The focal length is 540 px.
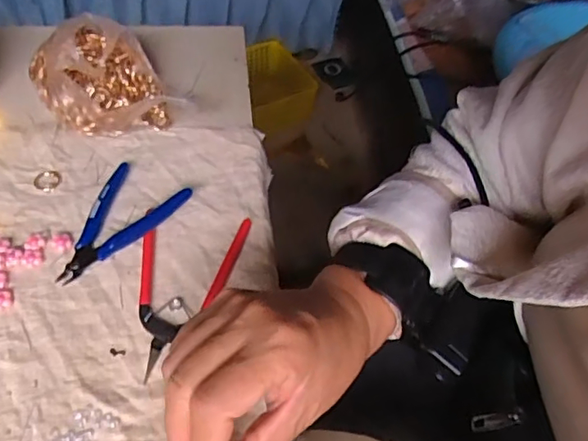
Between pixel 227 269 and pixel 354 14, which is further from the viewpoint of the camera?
pixel 354 14

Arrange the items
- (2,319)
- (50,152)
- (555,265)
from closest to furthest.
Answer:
(555,265), (2,319), (50,152)

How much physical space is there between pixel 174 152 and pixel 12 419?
0.842 feet

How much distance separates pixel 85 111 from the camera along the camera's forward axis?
50.8 centimetres

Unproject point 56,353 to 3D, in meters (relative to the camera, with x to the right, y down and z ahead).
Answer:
(-0.168, 0.094, 0.382)

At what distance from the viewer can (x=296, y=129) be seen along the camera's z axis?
1.21 m

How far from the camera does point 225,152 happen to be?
512 mm

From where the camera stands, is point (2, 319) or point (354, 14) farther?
point (354, 14)

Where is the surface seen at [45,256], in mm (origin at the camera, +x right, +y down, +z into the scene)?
(-197, 29, 426)

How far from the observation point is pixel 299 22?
121.9 cm

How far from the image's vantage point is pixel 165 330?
39.3 centimetres

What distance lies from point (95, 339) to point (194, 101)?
0.27 metres

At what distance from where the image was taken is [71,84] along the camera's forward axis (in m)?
0.49

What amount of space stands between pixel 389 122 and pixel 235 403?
1080 millimetres

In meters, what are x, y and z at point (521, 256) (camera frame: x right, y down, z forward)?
(0.155, 0.025, 0.367)

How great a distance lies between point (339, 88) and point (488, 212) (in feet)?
3.39

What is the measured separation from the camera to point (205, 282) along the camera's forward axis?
1.394 ft

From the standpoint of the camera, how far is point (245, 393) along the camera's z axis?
0.24 meters

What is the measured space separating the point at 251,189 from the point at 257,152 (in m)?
0.05

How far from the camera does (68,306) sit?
403 mm

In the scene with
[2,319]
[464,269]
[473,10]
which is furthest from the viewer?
[473,10]

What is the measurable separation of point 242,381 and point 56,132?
0.36 metres

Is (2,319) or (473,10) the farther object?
(473,10)
